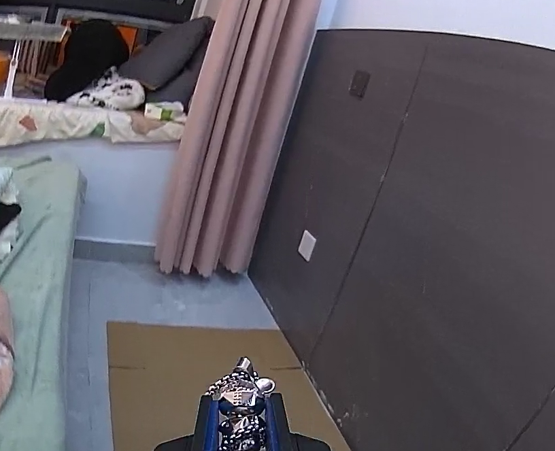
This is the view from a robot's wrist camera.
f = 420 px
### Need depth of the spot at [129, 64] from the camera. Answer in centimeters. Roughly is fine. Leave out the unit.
191

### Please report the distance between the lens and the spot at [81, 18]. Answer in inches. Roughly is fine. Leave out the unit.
83

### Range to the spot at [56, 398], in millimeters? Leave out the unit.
502

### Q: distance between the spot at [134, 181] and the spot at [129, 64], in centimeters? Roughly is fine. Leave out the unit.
68

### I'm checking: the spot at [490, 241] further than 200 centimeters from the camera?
No.

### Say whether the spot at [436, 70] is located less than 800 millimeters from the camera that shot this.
No.

